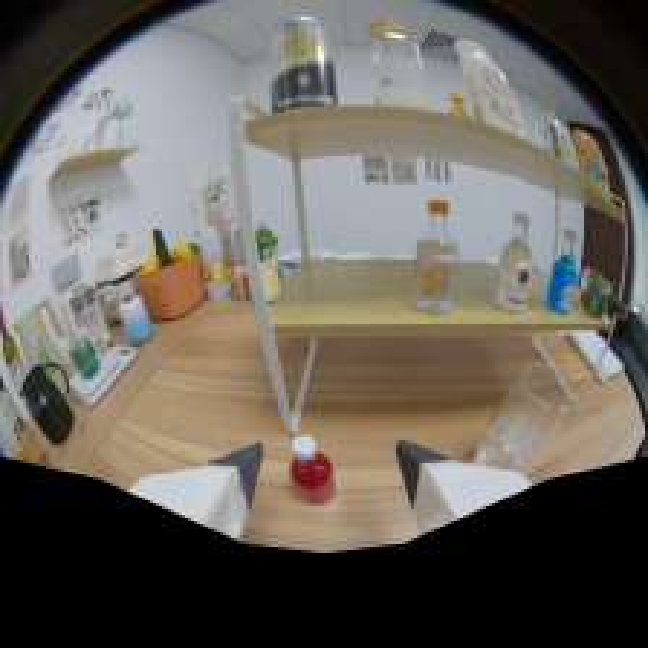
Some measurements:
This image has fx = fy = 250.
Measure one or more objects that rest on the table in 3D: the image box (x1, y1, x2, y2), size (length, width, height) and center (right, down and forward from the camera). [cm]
- small red bottle: [292, 434, 336, 506], [3.6, 2.7, 9.8], [-0.8, 13.6, 18.9] cm

